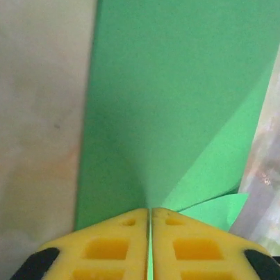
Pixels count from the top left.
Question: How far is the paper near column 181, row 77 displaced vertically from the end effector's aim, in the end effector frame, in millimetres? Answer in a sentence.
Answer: Looking through the wrist camera, the vertical separation between the gripper's forward line and the paper near column 181, row 77 is 41 mm up.

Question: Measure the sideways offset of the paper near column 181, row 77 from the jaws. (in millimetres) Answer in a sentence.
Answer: Laterally, the paper near column 181, row 77 lies away from the gripper tips by 10 mm right.

